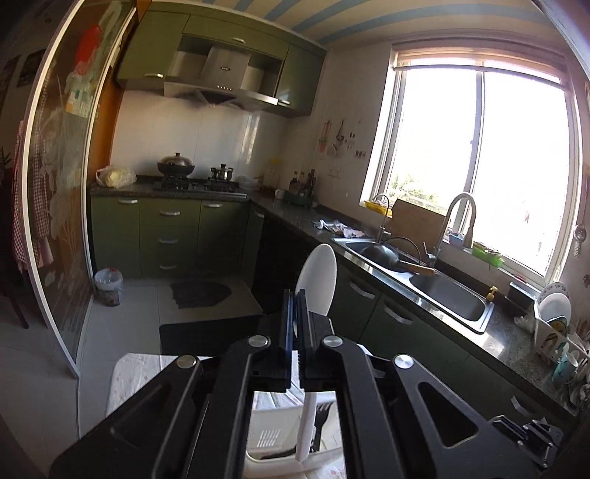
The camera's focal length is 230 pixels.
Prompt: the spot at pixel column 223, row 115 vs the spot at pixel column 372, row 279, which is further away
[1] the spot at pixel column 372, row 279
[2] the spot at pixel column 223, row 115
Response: 2

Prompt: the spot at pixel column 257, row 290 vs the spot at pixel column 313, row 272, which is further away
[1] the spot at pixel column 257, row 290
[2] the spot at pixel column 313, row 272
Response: 1

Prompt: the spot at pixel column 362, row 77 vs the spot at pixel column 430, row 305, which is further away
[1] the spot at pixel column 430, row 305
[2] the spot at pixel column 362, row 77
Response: 2

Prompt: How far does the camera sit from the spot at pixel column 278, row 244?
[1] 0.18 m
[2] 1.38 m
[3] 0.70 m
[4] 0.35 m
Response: 2

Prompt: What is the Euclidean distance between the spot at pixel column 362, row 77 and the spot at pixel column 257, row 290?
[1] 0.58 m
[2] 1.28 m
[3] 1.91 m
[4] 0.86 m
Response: 3

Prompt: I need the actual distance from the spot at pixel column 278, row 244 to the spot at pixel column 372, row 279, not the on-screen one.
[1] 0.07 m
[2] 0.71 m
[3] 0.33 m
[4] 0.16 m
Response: 2

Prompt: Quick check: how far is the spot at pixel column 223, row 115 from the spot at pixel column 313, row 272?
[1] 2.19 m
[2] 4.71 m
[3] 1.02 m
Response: 1

